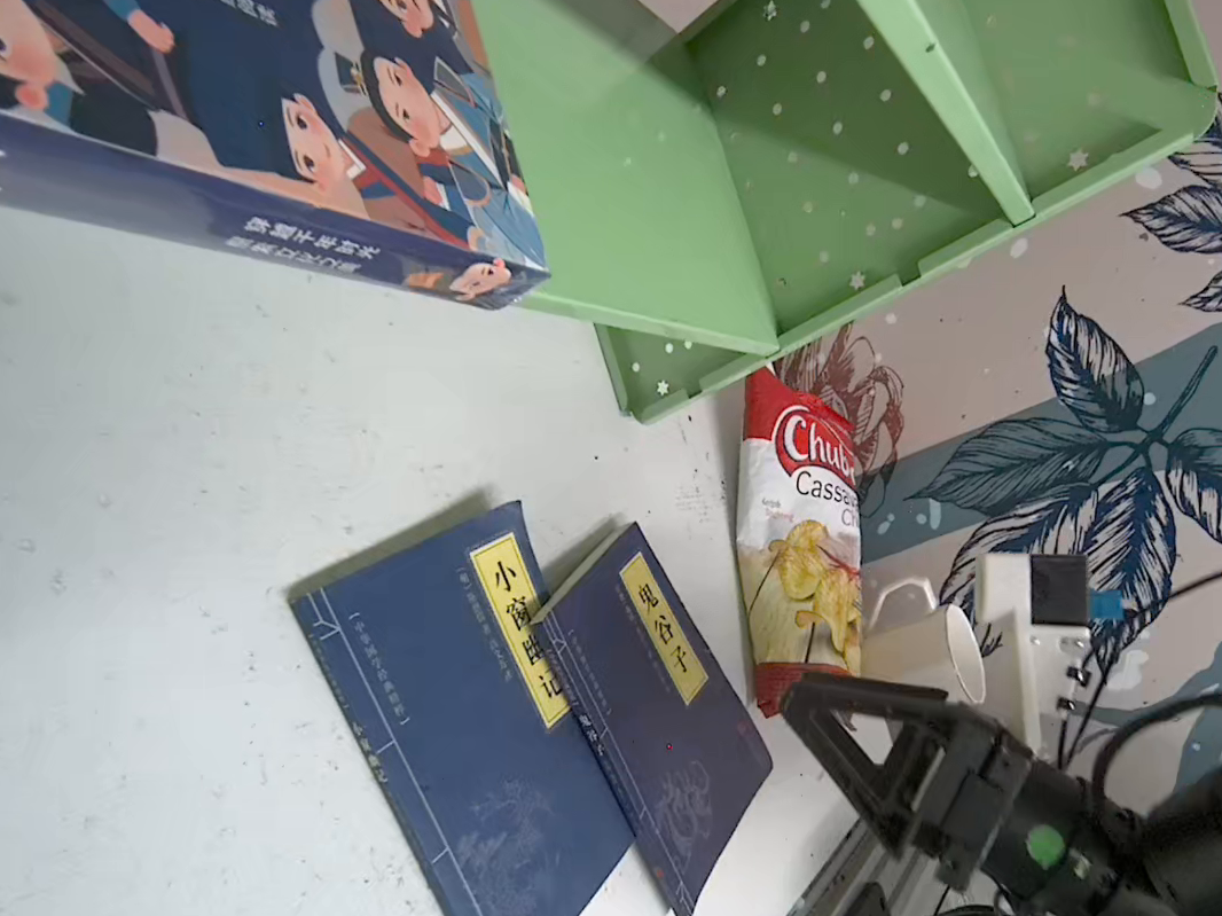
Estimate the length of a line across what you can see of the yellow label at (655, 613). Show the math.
Physical size ≈ 9.1 cm
Endpoints: (629, 562), (697, 693)
Size in the image = √((697 − 629)² + (693 − 562)²) = 148 px
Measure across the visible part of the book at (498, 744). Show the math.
Physical size ≈ 18.2 cm
Endpoints: (403, 551), (580, 912)
Size in the image = √((580 − 403)² + (912 − 551)²) = 402 px
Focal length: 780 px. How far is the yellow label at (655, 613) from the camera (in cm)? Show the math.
Distance from the camera = focal length × physical size / size in the image = 780 × 9.1 / 148 = 48.0 cm
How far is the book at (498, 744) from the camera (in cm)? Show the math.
Distance from the camera = focal length × physical size / size in the image = 780 × 18.2 / 402 = 35.3 cm
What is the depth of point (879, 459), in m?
0.812
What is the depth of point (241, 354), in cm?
32.4
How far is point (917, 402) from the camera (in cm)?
78.3
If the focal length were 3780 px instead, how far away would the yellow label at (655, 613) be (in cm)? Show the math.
Distance from the camera = focal length × physical size / size in the image = 3780 × 9.1 / 148 = 232.4 cm
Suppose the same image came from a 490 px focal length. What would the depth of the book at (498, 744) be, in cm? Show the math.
Distance from the camera = focal length × physical size / size in the image = 490 × 18.2 / 402 = 22.2 cm
